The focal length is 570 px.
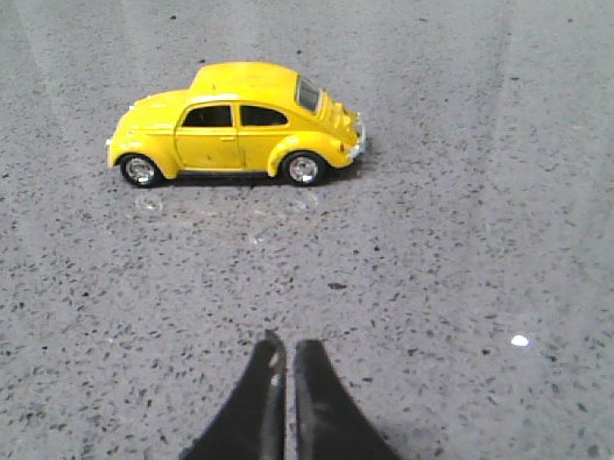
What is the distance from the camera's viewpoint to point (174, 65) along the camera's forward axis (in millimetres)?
347

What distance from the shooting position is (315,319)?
18.0cm

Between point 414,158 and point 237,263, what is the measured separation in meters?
0.096

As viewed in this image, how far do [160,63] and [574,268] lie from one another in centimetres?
26.5

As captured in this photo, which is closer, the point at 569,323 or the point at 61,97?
the point at 569,323

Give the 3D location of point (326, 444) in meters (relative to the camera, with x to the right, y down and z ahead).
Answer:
(0.003, 0.029, 0.077)

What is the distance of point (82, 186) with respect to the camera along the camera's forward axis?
0.246m

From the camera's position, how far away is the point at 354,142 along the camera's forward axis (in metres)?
0.238

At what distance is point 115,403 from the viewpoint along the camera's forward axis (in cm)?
15.9

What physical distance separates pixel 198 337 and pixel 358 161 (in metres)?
0.113

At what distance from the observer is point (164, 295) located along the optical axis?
191 mm

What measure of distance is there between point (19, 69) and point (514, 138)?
29.6cm

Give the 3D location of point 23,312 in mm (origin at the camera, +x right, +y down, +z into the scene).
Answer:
(-94, 27, 188)

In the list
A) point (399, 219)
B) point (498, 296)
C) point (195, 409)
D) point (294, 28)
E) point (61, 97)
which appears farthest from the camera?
point (294, 28)

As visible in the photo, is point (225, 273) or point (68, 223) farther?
point (68, 223)

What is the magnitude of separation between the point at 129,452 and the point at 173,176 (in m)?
0.123

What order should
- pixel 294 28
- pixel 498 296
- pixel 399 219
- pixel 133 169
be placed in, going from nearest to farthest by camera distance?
pixel 498 296 → pixel 399 219 → pixel 133 169 → pixel 294 28

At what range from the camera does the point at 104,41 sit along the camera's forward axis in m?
0.388

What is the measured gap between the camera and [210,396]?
0.159 metres

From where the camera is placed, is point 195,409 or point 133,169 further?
point 133,169

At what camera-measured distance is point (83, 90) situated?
0.325 m

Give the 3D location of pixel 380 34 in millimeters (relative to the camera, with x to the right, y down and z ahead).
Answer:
(47, -125, 367)
